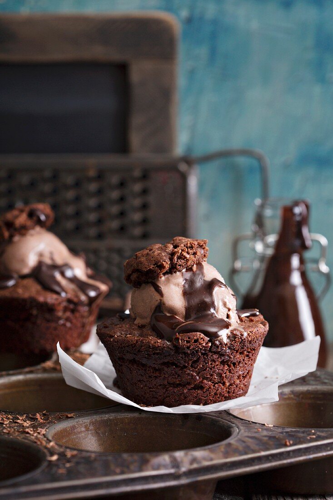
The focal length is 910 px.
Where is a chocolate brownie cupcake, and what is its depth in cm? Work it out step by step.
Location: (181, 330)
Edges: (157, 245), (202, 404)
Size in the image = √((202 − 157)² + (404 − 245)²) = 165 px
Actual size ≈ 6.4 cm
Distance = focal length × actual size ÷ size in the image = 910 × 6.4 ÷ 165 = 35.3 cm
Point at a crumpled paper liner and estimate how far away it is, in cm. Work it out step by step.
Location: (257, 392)
Edges: (67, 382), (315, 368)
Size in the image = √((315 − 67)² + (382 − 368)²) = 248 px
Actual size ≈ 10.4 cm
Distance = focal length × actual size ÷ size in the image = 910 × 10.4 ÷ 248 = 38.2 cm
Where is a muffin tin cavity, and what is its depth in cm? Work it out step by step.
Location: (140, 433)
Edges: (47, 434), (234, 430)
Size in the image = √((234 − 47)² + (434 − 430)²) = 187 px
Actual size ≈ 7.1 cm
Distance = focal length × actual size ÷ size in the image = 910 × 7.1 ÷ 187 = 34.6 cm
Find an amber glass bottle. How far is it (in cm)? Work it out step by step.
Location: (290, 286)
Edges: (288, 205), (288, 345)
Size in the image = 345 − 205 = 140 px
Actual size ≈ 7.2 cm
Distance = focal length × actual size ÷ size in the image = 910 × 7.2 ÷ 140 = 46.8 cm
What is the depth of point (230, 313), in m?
0.363
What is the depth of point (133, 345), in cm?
35.3
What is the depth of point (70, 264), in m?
0.448
